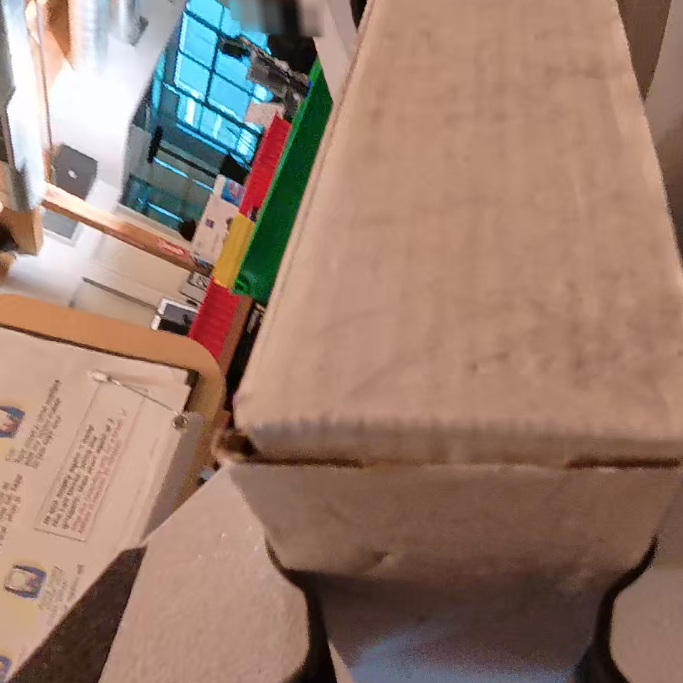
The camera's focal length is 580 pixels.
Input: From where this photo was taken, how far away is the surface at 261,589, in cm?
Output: around 8.1 cm
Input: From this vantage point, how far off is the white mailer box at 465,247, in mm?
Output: around 76 mm
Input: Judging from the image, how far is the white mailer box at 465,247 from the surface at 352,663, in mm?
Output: around 83 mm
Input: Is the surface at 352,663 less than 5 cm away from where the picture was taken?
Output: no
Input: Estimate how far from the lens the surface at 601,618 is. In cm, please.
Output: around 6.7 cm
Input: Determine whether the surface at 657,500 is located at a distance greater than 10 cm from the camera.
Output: no
